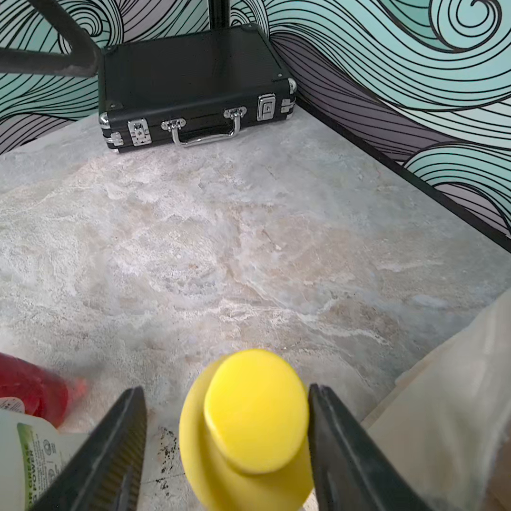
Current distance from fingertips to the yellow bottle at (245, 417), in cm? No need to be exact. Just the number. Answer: 2
